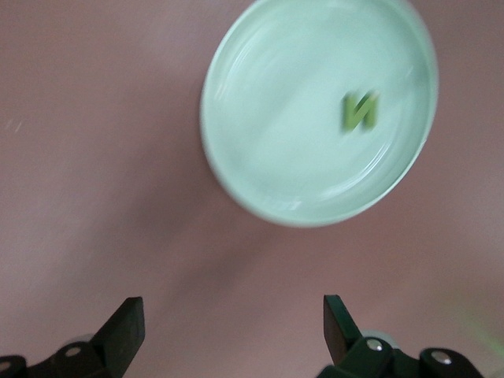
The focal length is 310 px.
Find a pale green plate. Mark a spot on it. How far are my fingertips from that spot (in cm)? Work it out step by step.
Where the fingertips would meet: at (233, 301), depth ≈ 16.4 cm
Pale green plate: at (291, 153), depth ≈ 27.7 cm
Forward = object depth - fingertip depth = 27.7 - 16.4 = 11.3 cm
Right of the fingertips ≈ 4.5 cm
Down from the fingertips ≈ -9.3 cm
Straight-line distance = sqrt(forward^2 + right^2 + down^2) = sqrt(11.3^2 + 4.5^2 + (-9.3)^2) = 15.3 cm
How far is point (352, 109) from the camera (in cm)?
26.8
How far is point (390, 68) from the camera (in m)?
0.258
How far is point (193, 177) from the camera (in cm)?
27.8
